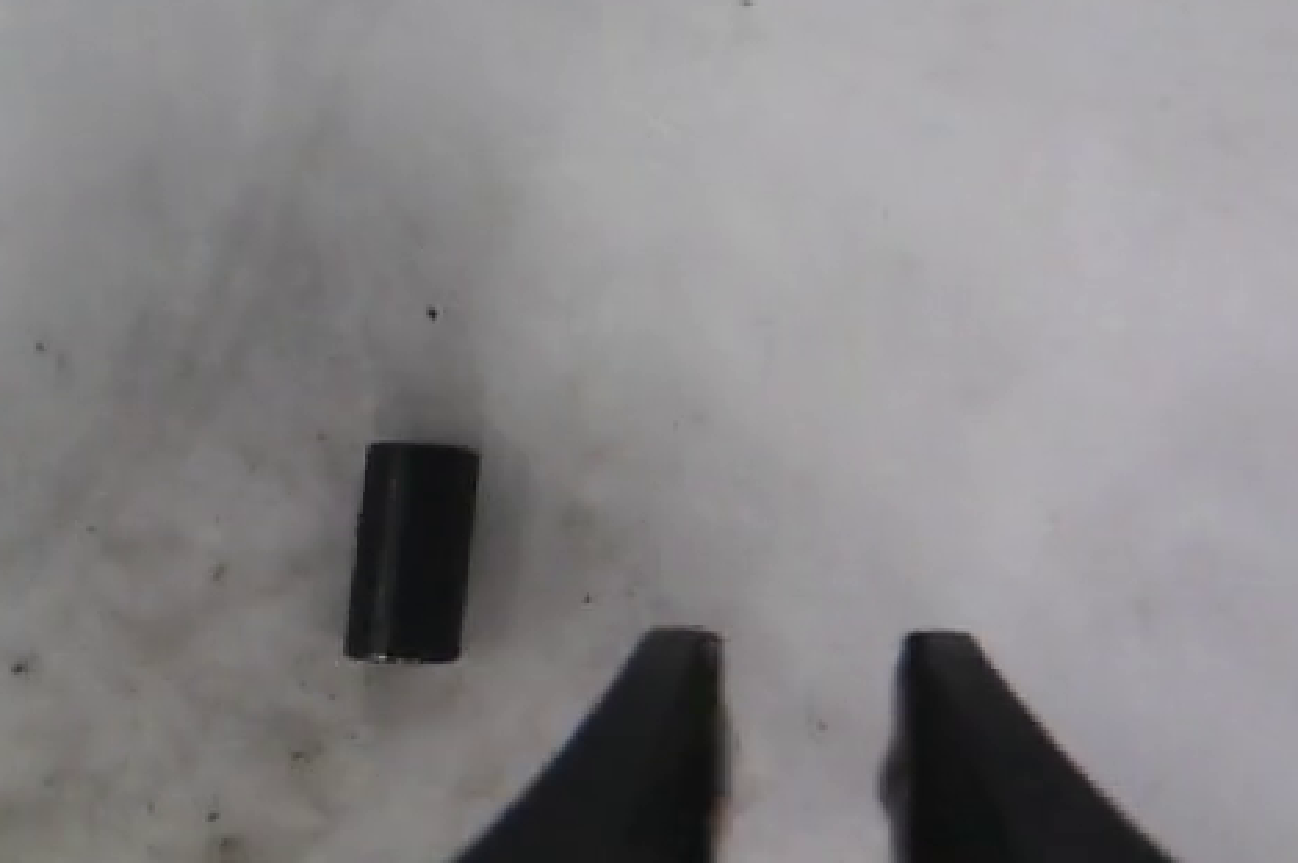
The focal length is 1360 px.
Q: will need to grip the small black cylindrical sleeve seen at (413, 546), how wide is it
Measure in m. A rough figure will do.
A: 0.02 m.
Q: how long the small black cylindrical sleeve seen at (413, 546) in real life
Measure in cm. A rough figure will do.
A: 3 cm.
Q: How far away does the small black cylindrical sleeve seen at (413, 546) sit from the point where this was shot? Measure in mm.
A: 212 mm.
